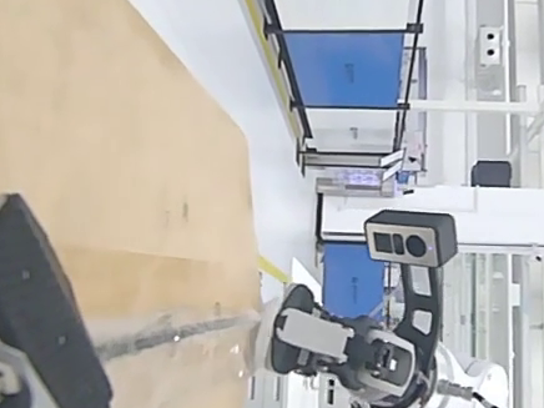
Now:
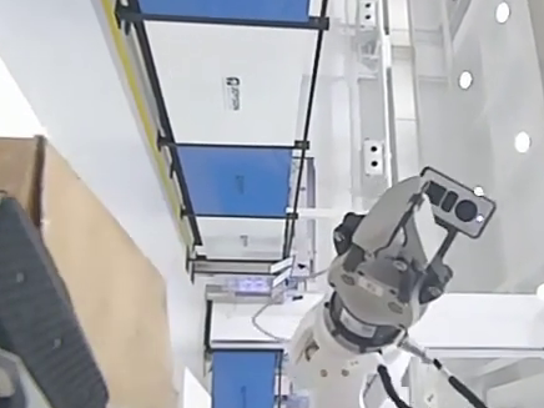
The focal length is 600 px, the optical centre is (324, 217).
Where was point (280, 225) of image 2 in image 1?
[390, 116]
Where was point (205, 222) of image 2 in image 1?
[314, 114]
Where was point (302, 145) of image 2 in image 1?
[415, 29]
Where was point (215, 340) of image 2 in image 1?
[326, 231]
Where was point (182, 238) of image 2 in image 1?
[292, 131]
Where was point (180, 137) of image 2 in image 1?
[287, 24]
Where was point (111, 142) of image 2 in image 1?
[212, 30]
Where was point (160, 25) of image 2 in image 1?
out of view
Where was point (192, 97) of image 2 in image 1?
out of view
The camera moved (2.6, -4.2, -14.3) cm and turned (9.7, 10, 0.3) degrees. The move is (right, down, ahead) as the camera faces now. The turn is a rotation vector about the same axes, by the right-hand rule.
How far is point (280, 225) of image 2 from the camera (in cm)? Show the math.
In image 1: (390, 116)
Lens distortion: small
With the camera's turn undone = (390, 116) rotated by (-9.7, -10, -0.3) degrees = (284, 219)
Parallax in y = 219 - 225 = -6 px, too small to triangulate
Estimated depth ≈ 559.1 cm
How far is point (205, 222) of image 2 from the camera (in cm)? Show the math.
In image 1: (314, 114)
Lens distortion: small
With the camera's turn undone = (314, 114) rotated by (-9.7, -10, -0.3) degrees = (208, 216)
Parallax in y = 216 - 222 = -6 px, too small to triangulate
Estimated depth ≈ 551.4 cm
